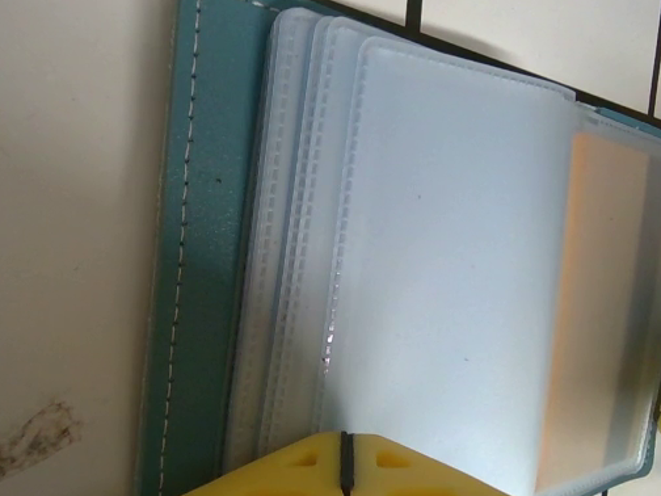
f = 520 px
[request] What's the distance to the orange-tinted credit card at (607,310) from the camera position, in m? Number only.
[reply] 0.131
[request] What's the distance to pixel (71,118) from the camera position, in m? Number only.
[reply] 0.071
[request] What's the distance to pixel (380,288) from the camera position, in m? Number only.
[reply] 0.088
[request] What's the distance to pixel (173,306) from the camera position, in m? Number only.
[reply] 0.078
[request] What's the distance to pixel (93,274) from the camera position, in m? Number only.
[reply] 0.074
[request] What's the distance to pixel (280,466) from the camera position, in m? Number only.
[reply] 0.077
